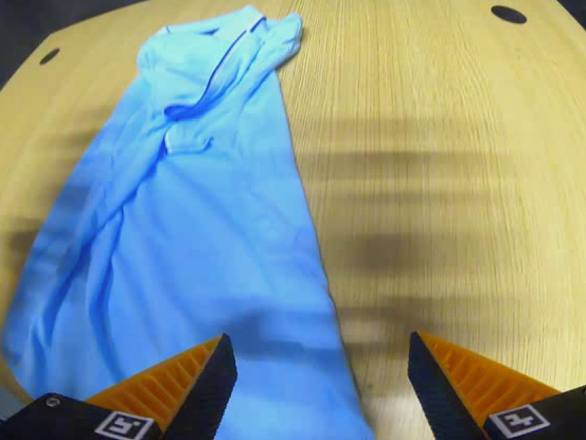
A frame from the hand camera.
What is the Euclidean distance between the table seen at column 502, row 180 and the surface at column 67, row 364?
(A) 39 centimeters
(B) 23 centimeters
(A)
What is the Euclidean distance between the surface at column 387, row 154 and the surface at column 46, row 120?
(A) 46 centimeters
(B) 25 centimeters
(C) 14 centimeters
(A)
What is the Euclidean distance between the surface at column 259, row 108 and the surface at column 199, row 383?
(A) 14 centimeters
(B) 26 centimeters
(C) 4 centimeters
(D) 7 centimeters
(B)
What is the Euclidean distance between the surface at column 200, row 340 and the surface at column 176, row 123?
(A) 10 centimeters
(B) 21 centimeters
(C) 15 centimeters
(B)
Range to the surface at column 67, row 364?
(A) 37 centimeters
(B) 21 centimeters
(B)
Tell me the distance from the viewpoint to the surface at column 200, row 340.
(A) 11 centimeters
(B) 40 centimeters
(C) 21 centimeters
(C)
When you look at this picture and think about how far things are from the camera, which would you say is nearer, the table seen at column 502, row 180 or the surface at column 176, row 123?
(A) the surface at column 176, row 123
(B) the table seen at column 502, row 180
(B)
